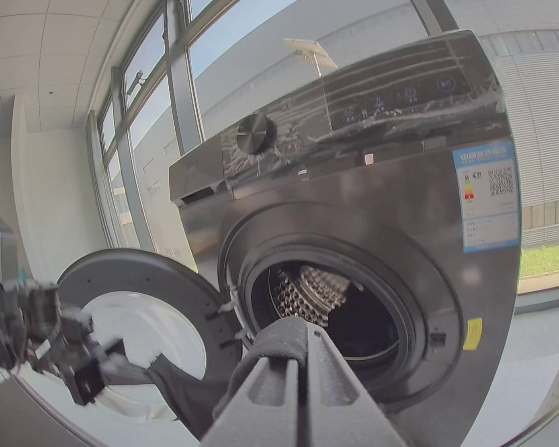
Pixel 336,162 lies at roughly 225mm from the camera.
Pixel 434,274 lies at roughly 198mm from the camera.
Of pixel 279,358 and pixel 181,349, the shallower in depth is pixel 279,358.
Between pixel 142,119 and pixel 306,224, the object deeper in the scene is pixel 142,119.
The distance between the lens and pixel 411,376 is 249mm.
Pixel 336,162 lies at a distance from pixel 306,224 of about 96mm.
